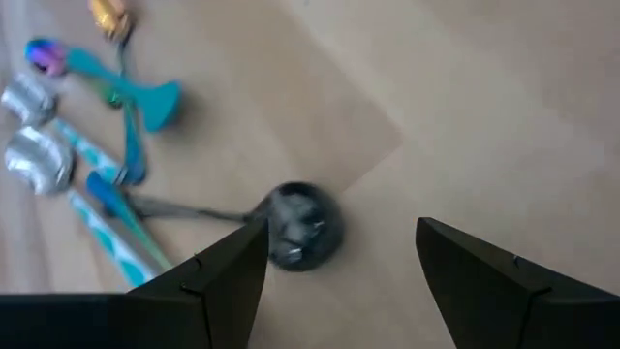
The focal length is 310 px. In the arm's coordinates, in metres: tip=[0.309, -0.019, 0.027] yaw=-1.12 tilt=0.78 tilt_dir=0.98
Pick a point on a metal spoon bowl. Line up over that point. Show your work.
Metal spoon bowl: pixel (302, 225)
Spot straight below the gripper: (364, 237)
Offset right in the picture ≈ -0.020 m
Offset up in the picture ≈ 0.004 m
Picture right, in the arm's axes = (cos(yaw), sin(yaw)) = (cos(-1.12), sin(-1.12)) = (0.436, -0.900)
Picture up, in the arm's axes = (-sin(yaw), cos(yaw)) = (0.900, 0.436)
Move = offset right · picture right + offset up · picture up = -0.020 · (0.436, -0.900) + 0.004 · (0.900, 0.436) = (-0.005, 0.020) m
New position = tip + move = (0.309, -0.019) + (-0.005, 0.020) = (0.304, 0.001) m
Distance to move = √((-0.005)² + 0.020²) = 0.021 m
Lined up already (within 0.02 m)? 0.021 ≥ 0.02, so no
